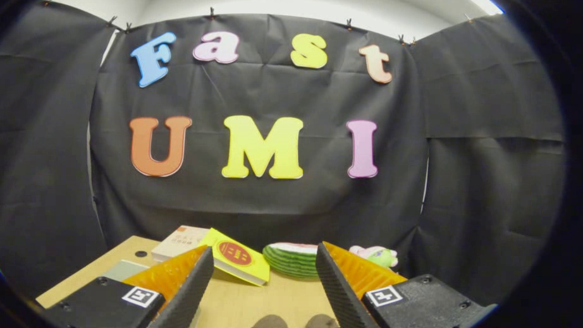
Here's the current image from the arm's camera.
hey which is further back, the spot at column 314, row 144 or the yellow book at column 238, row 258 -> the spot at column 314, row 144
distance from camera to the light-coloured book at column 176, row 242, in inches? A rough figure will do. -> 22 inches
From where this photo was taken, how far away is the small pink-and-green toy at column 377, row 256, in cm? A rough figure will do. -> 58 centimeters
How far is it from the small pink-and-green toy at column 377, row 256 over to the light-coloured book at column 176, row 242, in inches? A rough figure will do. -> 27 inches
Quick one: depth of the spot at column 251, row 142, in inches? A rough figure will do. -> 32 inches
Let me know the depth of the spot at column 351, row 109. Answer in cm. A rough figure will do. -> 87 centimeters
